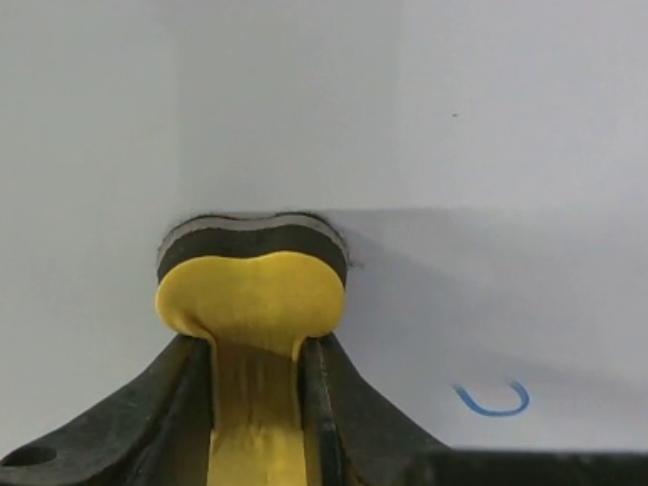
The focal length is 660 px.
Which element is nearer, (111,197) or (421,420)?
(111,197)

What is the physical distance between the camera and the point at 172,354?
0.381ft

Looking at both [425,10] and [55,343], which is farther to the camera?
[55,343]

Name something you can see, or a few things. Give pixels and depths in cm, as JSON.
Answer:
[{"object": "yellow-and-black eraser", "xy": [246, 291], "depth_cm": 11.8}]

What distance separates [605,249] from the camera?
144mm

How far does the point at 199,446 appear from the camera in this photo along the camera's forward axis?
0.117 metres

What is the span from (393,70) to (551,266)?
0.183 ft

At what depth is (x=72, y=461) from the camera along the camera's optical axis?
0.070 metres

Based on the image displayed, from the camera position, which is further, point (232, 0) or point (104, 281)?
point (104, 281)

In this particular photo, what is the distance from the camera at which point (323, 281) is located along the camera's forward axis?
0.118 meters

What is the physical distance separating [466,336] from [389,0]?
0.078 metres

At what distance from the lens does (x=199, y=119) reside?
5.46 inches

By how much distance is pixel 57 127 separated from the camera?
141 mm

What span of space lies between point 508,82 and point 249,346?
7.2 centimetres

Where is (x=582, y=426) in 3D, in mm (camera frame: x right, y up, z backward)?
(64, -46, -166)

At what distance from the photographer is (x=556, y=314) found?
0.500 ft

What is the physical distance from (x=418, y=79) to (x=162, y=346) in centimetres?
8.7

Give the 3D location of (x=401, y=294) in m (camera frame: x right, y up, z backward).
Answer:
(0.018, -0.012, -0.154)
